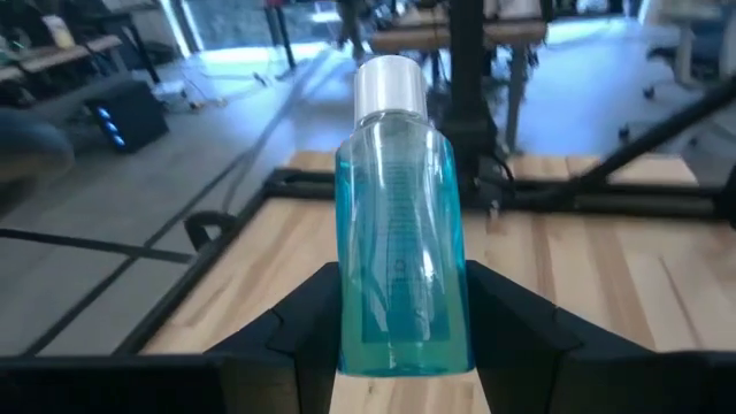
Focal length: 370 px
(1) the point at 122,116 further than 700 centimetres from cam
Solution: Nope.
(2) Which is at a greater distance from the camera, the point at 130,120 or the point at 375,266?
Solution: The point at 130,120.
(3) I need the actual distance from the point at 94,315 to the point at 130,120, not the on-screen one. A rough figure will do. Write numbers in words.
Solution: Two hundred ten centimetres.
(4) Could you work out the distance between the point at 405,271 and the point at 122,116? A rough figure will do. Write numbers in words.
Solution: Three hundred seventy-eight centimetres.
